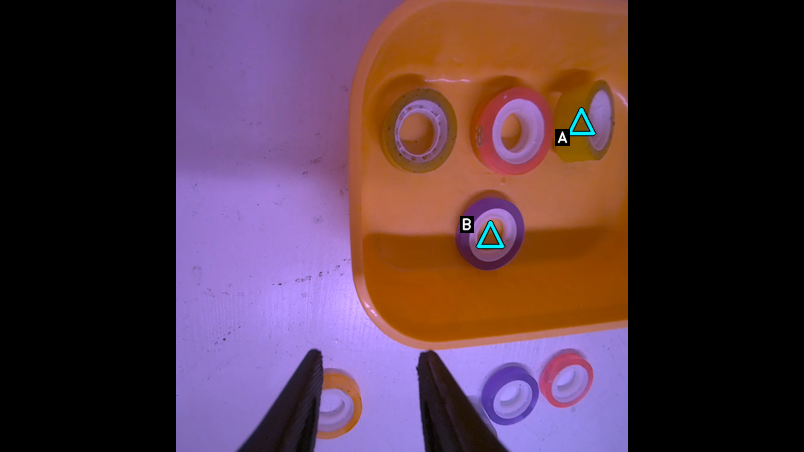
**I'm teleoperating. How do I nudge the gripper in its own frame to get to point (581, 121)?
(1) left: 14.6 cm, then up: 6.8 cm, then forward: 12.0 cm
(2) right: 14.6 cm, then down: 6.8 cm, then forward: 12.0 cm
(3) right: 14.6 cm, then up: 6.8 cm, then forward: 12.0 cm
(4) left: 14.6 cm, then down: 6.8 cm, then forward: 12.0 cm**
3

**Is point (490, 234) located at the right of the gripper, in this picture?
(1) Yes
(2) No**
1

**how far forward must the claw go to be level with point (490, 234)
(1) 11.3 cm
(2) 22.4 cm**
1

